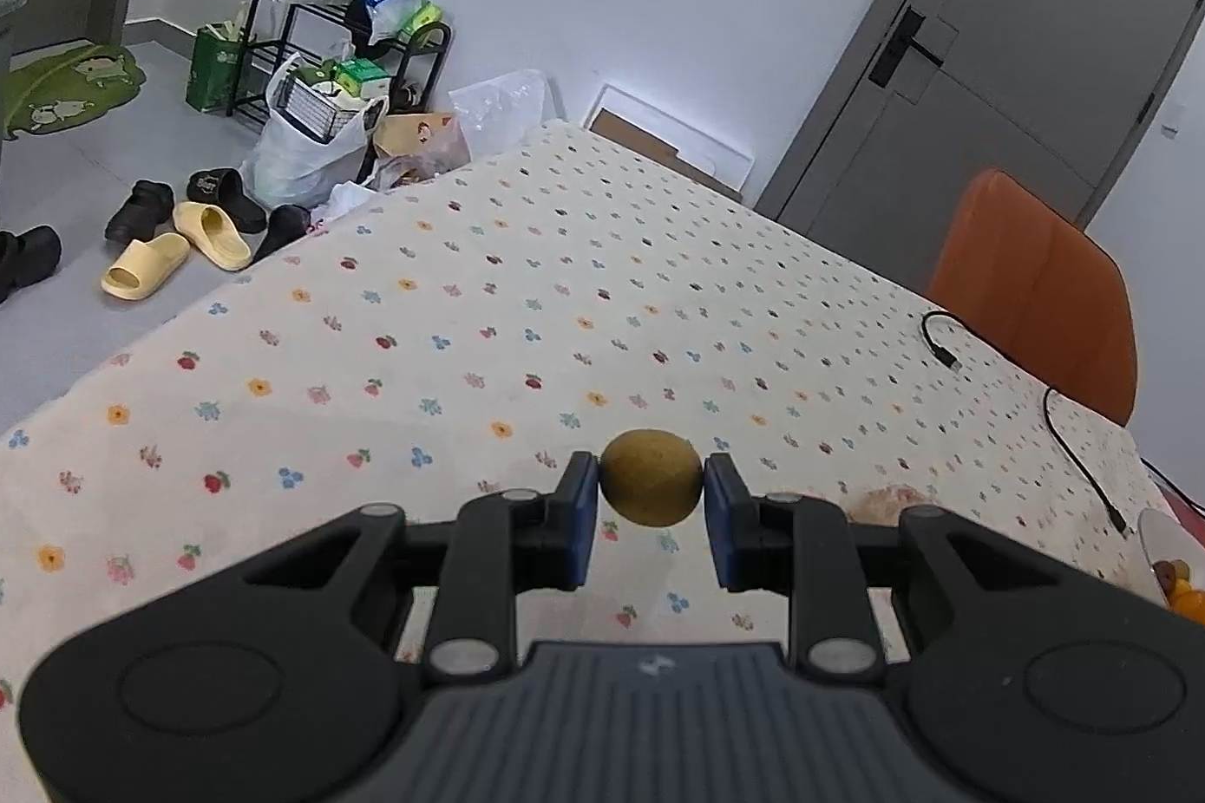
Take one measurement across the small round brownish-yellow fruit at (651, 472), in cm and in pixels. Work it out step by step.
True size ≈ 2.2 cm
Endpoints: (651, 429), (651, 526)
Size in pixels = 526 − 429 = 97 px
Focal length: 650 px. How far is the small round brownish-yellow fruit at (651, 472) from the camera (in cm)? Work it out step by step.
Distance = focal length × true size ÷ size in pixels = 650 × 2.2 ÷ 97 = 14.7 cm
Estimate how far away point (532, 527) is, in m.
0.102
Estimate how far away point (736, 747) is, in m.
0.047
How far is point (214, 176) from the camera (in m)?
1.301
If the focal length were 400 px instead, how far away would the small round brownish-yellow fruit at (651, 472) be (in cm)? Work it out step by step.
Distance = focal length × true size ÷ size in pixels = 400 × 2.2 ÷ 97 = 9.1 cm
